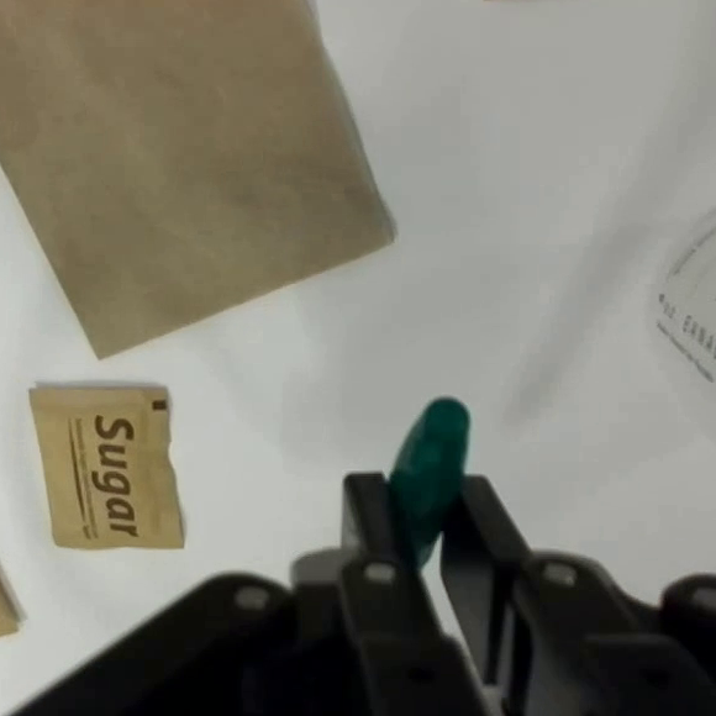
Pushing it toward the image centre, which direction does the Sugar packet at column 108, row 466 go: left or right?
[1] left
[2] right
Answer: 2
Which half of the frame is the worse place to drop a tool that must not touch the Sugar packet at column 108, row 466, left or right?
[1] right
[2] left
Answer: 2
